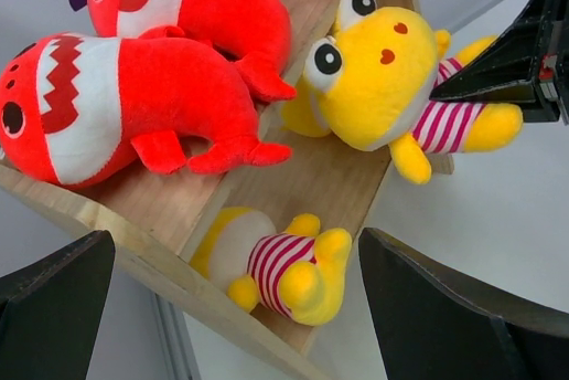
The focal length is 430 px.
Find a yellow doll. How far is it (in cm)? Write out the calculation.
Location: (366, 83)
Opposite edges: (311, 50), (515, 136)
Apparent span = sqrt((515 - 311)^2 + (136 - 50)^2) = 221 px
Real span: about 17.0 cm
Distance from the camera = focal length * real span / apparent span = 430 * 17.0 / 221 = 33.1 cm
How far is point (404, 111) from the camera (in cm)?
33.9
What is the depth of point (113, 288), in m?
0.78
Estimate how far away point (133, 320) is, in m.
0.77
